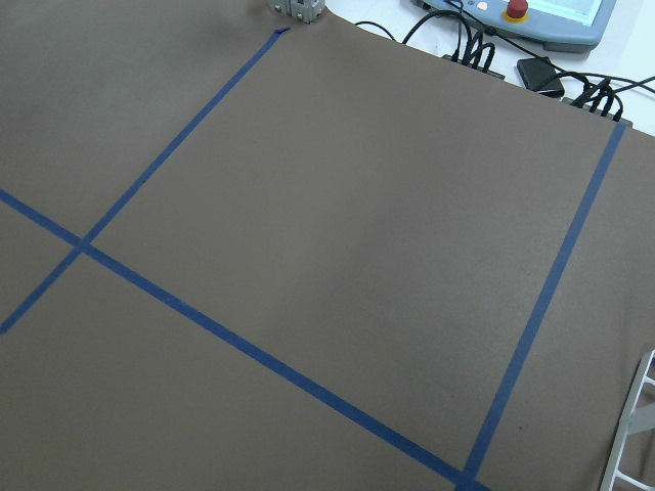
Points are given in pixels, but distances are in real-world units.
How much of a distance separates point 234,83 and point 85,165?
0.612 feet

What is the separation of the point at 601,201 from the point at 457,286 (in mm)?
172

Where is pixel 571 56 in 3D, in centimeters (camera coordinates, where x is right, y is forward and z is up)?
(35.2, 68.3, 27.1)

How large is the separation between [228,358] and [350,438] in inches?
4.65

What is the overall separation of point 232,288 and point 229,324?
0.033 meters

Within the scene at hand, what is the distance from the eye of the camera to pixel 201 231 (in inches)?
17.91

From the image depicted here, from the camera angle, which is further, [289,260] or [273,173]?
[273,173]

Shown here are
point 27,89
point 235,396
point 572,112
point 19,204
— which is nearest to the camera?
point 235,396

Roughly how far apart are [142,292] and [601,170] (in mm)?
458

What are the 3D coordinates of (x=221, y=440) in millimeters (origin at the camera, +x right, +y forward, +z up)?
(-83, 366, -152)

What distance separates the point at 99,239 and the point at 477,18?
1.954 feet

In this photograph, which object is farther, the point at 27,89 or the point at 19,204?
the point at 27,89

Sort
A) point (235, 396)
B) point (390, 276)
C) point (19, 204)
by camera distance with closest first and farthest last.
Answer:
1. point (235, 396)
2. point (390, 276)
3. point (19, 204)

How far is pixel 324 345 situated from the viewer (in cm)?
39.8

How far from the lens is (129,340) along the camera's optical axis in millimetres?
406

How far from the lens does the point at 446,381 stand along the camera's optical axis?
381 millimetres

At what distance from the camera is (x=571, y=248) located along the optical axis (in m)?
0.434

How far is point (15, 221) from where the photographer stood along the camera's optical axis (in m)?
0.468

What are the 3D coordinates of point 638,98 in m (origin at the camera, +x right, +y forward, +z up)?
(0.422, 0.643, 0.198)

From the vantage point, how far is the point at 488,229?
1.463ft

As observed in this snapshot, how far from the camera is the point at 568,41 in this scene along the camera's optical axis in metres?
0.667

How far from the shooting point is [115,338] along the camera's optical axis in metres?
0.407

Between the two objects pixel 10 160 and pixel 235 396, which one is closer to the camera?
pixel 235 396
